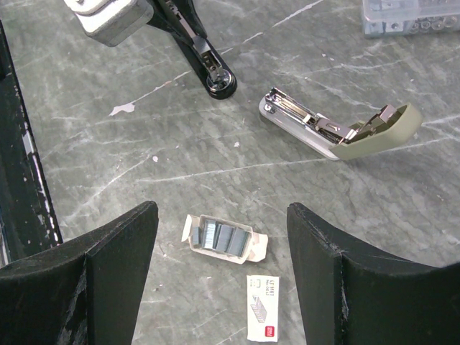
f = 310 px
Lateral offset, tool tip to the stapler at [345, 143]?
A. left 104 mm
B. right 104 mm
B

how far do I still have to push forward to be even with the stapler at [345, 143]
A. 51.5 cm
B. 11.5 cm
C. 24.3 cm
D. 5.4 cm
B

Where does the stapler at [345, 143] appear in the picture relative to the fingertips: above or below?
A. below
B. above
B

